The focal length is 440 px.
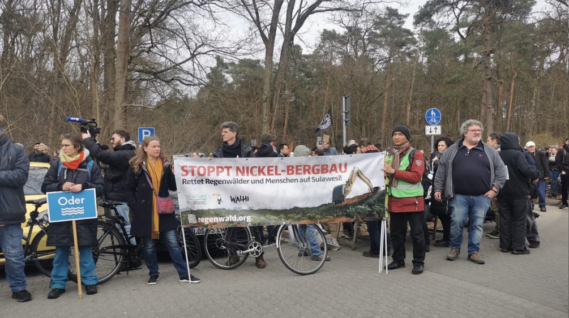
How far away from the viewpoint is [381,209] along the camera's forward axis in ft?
19.5

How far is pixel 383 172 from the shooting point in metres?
5.90

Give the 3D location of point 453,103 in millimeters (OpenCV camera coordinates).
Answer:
(13075, -4322, 33969)

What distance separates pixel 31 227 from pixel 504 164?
649cm

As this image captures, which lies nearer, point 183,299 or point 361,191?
point 183,299

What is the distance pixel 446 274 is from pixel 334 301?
1892 mm

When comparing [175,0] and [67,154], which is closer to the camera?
[67,154]

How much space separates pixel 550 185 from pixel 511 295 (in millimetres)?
12115

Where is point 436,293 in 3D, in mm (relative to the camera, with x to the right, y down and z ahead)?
(1732, 1535, 4984)

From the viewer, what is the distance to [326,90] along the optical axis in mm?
38406

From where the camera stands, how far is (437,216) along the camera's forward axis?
7.97 metres

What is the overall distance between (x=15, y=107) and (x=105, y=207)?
1429cm

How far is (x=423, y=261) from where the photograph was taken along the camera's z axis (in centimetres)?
599

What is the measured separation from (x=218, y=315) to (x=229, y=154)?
8.22 feet

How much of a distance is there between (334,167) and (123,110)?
9267 millimetres

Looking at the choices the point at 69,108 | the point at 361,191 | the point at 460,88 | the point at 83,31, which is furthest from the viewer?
the point at 460,88

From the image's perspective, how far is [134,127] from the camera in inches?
604

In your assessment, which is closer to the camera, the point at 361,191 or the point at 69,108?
the point at 361,191

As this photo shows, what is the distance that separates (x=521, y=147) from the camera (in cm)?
750

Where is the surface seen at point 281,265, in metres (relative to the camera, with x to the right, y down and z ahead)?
(-0.04, 1.54, 6.34)

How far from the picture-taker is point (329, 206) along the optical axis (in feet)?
19.3

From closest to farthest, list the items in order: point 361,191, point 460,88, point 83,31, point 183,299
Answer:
point 183,299 → point 361,191 → point 83,31 → point 460,88

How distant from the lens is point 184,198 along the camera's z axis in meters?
5.59
